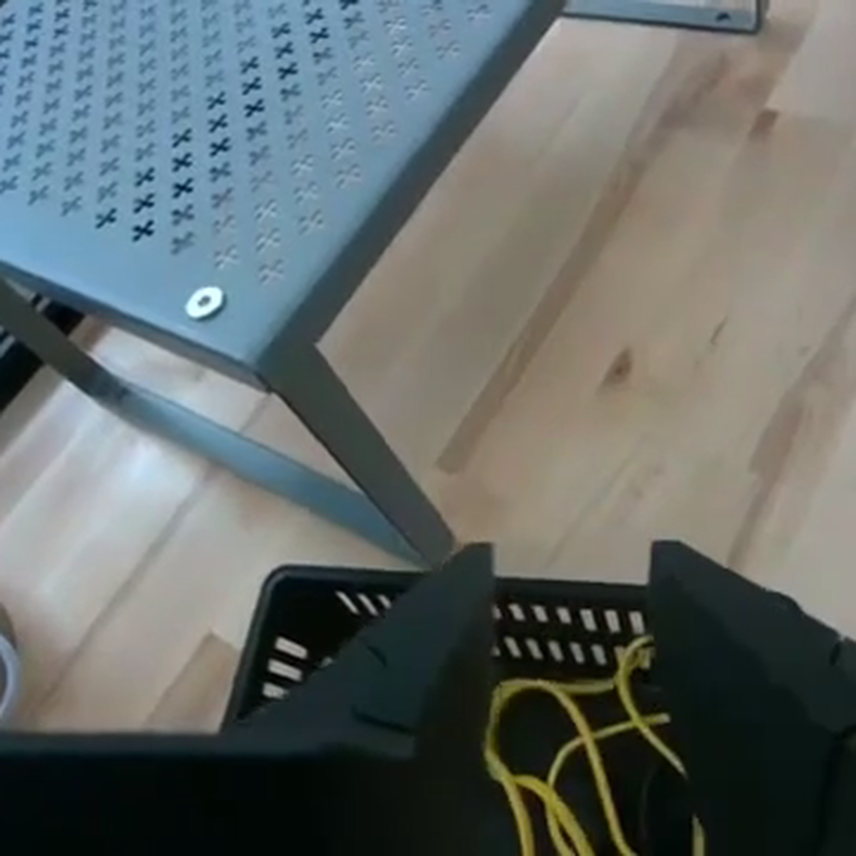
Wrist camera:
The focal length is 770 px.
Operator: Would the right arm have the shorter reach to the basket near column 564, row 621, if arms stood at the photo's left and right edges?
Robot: yes
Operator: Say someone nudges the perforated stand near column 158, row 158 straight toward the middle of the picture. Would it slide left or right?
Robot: right
